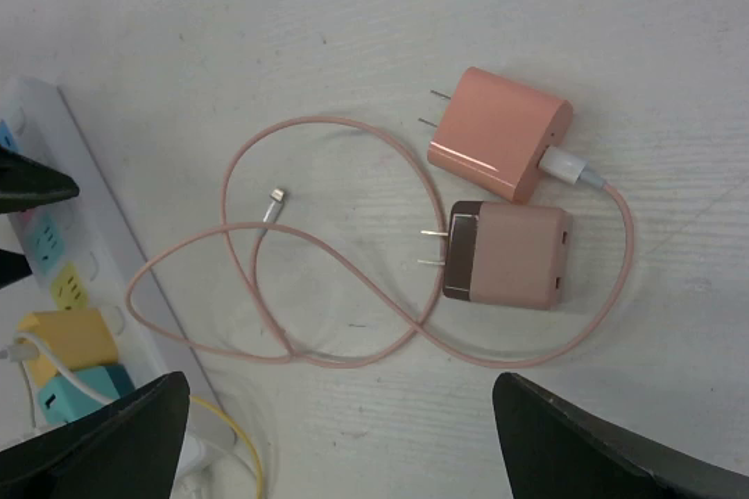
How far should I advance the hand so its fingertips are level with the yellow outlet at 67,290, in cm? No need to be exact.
16cm from the fingertips.
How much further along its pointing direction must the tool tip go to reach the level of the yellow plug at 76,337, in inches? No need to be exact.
Something like 5in.
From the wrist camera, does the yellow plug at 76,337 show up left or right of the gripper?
From what I can see, left.
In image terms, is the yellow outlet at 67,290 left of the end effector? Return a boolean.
true
